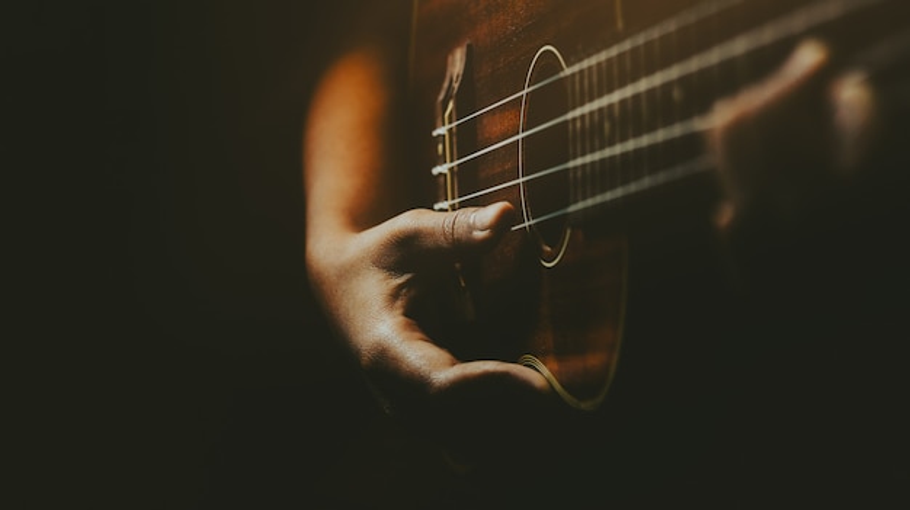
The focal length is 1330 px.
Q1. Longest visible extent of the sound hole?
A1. 7.0 cm

